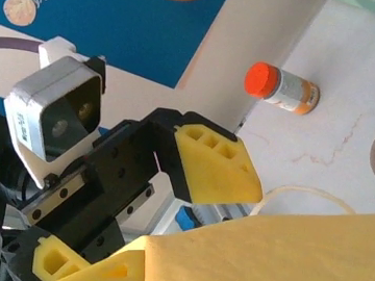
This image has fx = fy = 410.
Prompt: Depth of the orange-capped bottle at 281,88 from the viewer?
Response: 24.0 inches.

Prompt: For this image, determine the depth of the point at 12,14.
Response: 23.6 inches.

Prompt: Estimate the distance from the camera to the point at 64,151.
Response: 8.2 inches.

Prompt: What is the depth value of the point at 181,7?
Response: 26.8 inches.

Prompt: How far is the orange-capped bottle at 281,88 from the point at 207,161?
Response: 15.5 inches.

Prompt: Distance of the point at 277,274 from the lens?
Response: 2.9 inches.

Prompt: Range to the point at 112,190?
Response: 9.9 inches.

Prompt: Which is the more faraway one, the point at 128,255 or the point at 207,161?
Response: The point at 207,161.

